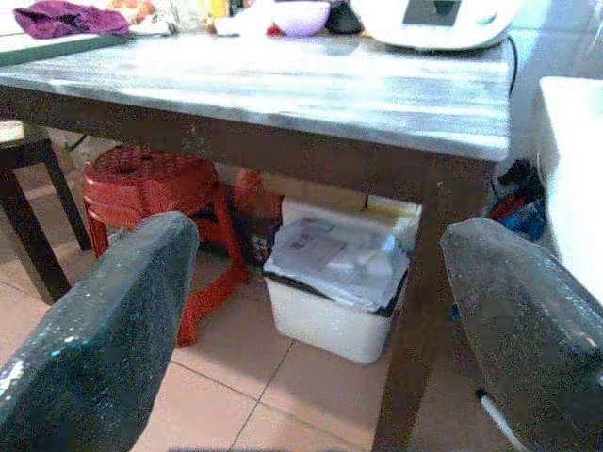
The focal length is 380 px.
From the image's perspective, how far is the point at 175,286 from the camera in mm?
84

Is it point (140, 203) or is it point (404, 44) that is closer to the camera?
point (404, 44)

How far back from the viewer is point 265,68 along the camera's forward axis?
64.0 cm

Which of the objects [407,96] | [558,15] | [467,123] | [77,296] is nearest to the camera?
[77,296]

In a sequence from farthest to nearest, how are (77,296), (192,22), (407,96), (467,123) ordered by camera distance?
(192,22), (407,96), (467,123), (77,296)

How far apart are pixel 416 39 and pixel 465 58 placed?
3.75 inches

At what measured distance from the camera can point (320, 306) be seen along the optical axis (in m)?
0.918

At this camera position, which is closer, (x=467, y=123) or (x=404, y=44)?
(x=467, y=123)

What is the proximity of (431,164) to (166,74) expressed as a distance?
43.5 centimetres

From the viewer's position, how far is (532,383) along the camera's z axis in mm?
67

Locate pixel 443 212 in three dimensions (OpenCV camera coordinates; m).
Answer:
(0.161, -0.010, 0.426)

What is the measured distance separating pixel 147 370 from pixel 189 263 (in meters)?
0.030

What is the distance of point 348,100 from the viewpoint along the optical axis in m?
0.475

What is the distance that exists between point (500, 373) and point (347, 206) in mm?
1012

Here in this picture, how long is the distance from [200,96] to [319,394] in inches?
29.93

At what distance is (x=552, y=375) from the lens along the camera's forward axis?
6.3 cm

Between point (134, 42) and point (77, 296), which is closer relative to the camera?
point (77, 296)

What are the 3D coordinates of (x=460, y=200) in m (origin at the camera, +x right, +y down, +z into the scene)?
(0.173, -0.023, 0.408)

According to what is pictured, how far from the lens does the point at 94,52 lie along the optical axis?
78.3 cm

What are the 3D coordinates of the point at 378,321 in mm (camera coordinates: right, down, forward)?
(181, 232, 882)

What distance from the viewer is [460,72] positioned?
1.964ft

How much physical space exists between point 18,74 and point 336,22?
677 mm

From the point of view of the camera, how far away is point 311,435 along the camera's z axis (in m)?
0.862
